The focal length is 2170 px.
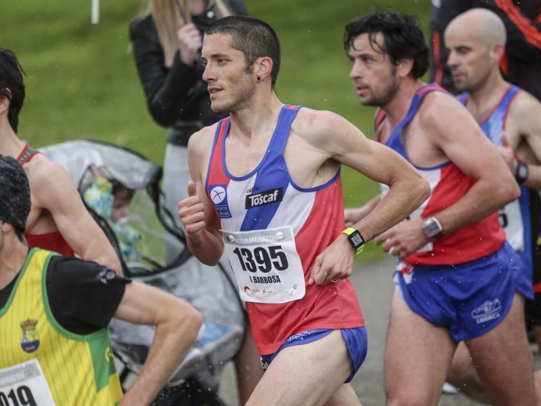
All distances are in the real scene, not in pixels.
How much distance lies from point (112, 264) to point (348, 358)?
3.82ft

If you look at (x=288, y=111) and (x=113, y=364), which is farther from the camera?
(x=288, y=111)

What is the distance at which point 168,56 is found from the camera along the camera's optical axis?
14.3 metres

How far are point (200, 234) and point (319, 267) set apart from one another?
85cm

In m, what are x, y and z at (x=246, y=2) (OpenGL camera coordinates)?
(-0.44, 3.72, -40.31)

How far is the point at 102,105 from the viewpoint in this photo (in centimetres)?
3513

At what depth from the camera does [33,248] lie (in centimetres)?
809

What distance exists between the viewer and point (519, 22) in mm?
15475

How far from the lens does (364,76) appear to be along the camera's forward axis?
1154 cm

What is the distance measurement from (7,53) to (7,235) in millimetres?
2610

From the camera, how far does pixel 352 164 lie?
931 cm

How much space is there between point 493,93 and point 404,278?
207 cm

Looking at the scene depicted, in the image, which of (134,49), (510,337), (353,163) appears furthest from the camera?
(134,49)

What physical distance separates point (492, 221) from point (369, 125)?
19710mm

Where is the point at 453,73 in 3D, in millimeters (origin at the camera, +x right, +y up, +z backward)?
(1135, 802, -13476)

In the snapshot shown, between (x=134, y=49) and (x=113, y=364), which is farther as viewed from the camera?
(x=134, y=49)

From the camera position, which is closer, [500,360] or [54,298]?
[54,298]

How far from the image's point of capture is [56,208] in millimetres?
9477

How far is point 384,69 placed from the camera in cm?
1152

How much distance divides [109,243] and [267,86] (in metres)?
0.99

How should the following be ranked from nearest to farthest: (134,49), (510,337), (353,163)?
1. (353,163)
2. (510,337)
3. (134,49)

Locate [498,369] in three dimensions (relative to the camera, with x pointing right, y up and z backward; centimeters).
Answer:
(114, -83, -1084)

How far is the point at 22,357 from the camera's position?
7727mm
